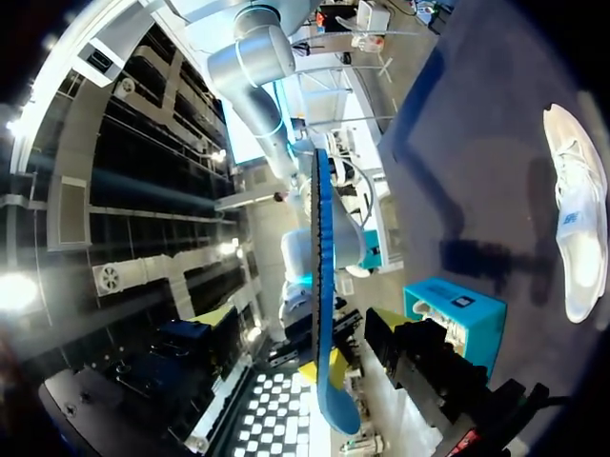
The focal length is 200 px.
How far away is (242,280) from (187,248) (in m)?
2.579

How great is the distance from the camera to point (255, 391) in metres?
4.847

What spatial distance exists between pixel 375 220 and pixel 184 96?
18.796 ft

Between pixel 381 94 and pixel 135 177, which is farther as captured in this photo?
pixel 135 177

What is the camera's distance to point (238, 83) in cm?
29.3

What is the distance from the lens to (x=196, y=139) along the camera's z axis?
4.707 m

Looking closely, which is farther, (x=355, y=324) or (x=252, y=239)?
(x=252, y=239)

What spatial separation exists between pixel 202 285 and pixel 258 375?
3785mm

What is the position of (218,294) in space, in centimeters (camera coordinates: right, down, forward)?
(-233.8, 170.1, 505.8)

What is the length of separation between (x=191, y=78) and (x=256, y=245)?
222.60 inches

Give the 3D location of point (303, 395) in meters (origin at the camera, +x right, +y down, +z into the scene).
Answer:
(0.008, 4.826, 4.559)

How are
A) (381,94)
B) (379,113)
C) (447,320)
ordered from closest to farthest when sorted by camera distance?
1. (447,320)
2. (381,94)
3. (379,113)

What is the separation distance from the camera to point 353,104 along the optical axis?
8.568 feet

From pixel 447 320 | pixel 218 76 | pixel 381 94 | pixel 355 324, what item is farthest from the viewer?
pixel 381 94

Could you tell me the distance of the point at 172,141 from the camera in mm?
3752

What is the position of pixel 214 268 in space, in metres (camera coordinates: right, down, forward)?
(-2.433, 0.984, 5.126)

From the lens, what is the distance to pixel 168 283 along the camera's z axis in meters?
3.425

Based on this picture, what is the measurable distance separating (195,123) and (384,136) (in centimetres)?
576.4

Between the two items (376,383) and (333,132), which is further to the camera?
(376,383)

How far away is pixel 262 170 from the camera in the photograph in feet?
18.923

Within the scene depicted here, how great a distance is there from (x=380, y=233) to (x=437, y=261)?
32.88 inches

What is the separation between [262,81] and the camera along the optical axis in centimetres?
30.6

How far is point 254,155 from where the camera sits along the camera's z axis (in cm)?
186.4
